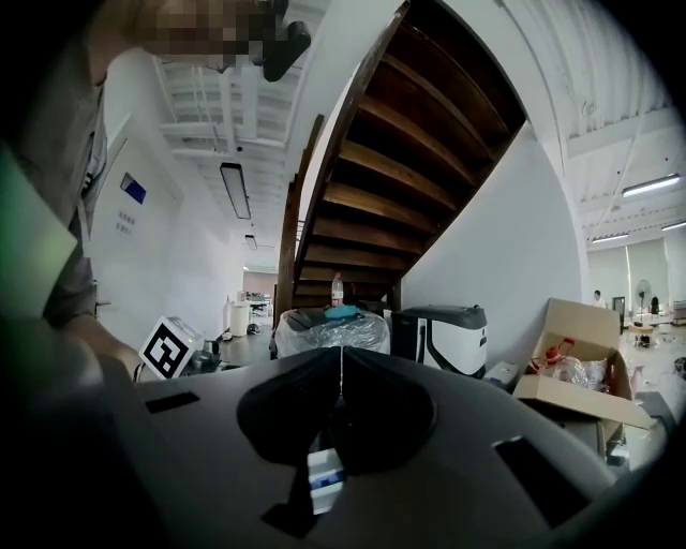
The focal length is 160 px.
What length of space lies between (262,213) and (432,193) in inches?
111.77

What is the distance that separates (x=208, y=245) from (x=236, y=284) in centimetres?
256.4

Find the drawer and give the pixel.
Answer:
(325,472)

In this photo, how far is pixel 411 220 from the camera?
127.5cm

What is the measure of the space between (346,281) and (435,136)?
1491 millimetres

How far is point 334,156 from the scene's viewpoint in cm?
75.0

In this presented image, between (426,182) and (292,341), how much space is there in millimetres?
1369

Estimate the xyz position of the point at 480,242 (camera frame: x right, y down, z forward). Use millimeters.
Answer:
(1134, -219, 1107)

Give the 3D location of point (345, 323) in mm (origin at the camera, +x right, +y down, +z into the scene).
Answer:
(6, 239, 692)

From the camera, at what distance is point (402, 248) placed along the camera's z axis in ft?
4.945

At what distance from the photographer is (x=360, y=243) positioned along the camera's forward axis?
1401 millimetres

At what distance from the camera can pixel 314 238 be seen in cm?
128.6

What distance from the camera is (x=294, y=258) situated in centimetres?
154.0

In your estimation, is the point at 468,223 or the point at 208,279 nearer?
the point at 468,223

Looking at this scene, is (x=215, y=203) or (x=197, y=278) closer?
(x=197, y=278)

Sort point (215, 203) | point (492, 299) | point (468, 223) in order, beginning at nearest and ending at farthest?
point (492, 299)
point (468, 223)
point (215, 203)

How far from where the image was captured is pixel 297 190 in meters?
1.418

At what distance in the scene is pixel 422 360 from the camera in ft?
3.104
